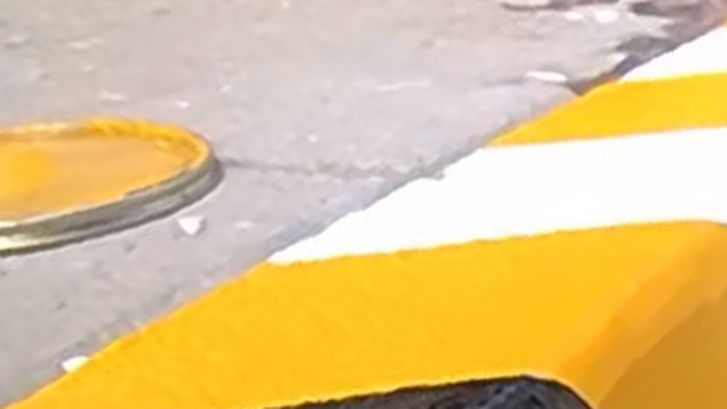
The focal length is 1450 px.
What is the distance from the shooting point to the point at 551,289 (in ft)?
1.358

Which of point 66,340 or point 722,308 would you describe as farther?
point 722,308

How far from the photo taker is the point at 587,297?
40.5cm

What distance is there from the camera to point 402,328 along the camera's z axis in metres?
0.389

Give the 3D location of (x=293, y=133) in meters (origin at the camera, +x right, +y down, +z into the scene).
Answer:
(-0.029, -0.030, 0.615)

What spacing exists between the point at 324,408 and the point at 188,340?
0.207ft

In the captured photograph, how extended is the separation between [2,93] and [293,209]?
32.1 cm

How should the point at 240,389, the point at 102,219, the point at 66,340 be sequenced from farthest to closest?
the point at 102,219 > the point at 66,340 > the point at 240,389

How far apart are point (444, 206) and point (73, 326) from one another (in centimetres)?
15.7

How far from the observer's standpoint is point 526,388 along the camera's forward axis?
1.166ft

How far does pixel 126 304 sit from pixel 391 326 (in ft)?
0.272

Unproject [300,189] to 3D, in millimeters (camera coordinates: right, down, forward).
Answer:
(-22, -5, 524)

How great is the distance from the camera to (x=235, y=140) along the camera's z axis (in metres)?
0.610

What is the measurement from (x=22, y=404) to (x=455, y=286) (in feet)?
0.421

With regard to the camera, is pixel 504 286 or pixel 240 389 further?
pixel 504 286

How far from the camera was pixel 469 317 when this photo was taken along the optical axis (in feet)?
1.293

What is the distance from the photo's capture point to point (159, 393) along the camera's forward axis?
0.360 m

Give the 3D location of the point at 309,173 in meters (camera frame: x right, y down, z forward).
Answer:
(-0.020, -0.012, 0.552)

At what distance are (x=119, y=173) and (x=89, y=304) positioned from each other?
141mm

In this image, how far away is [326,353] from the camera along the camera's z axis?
1.231ft

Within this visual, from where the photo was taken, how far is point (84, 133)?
0.616 m

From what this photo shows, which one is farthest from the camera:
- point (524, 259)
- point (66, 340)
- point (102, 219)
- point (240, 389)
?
point (102, 219)

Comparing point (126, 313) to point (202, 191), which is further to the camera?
point (202, 191)
